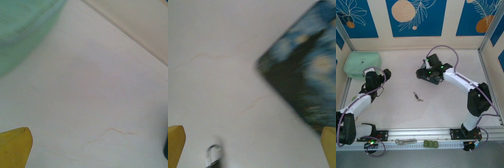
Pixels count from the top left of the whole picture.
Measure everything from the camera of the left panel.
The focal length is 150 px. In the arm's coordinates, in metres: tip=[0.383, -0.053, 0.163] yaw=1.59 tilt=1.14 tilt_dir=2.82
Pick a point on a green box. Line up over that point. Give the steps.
Green box: at (13, 28)
Spot straight below the gripper: (41, 153)
Error right in the image ≈ -0.077 m
Error up in the image ≈ 0.101 m
Image right, in the arm's axes = (cos(yaw), sin(yaw)) = (cos(1.59), sin(1.59)) = (-0.019, 1.000)
Image up, in the arm's axes = (-sin(yaw), cos(yaw)) = (-1.000, -0.019)
Move = error right × image right + error up × image up = -0.077 × (-0.019, 1.000) + 0.101 × (-1.000, -0.019) = (-0.100, -0.079) m
Goal = tip + move = (0.383, -0.053) + (-0.100, -0.079) = (0.283, -0.132) m
Distance to move = √((-0.100)² + (-0.079)²) = 0.127 m
Lined up to begin with (within 0.02 m)? 0.127 ≥ 0.02, so no
